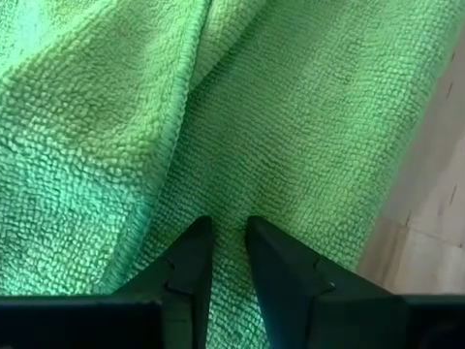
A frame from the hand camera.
The side offset from the fingertips to the cloth at (227, 233) works out to 0.003 m left.
